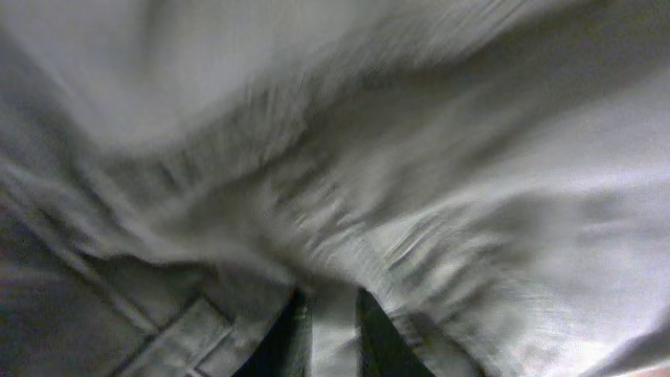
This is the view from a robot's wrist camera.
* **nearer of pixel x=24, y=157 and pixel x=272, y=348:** Pixel x=272, y=348
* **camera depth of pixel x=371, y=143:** 4.4 inches
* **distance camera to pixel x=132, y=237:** 4.0 inches
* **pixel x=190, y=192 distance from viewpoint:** 4.0 inches
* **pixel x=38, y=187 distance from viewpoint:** 3.5 inches
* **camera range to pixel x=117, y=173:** 3.7 inches
